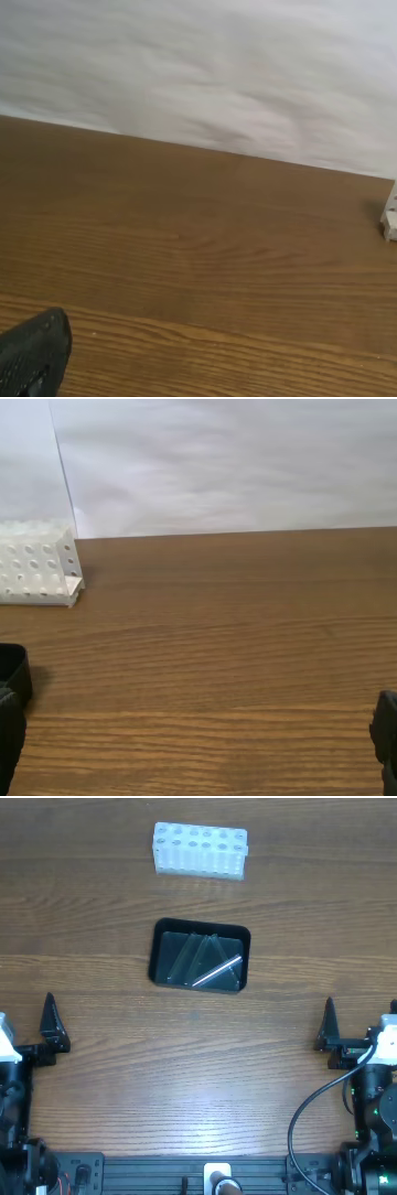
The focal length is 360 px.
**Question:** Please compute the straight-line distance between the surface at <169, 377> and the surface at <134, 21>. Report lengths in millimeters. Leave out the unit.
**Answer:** 484

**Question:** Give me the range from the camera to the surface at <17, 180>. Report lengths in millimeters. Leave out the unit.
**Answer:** 495

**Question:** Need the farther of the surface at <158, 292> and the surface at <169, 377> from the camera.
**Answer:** surface at <158, 292>

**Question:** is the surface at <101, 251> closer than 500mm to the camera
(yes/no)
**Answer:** yes

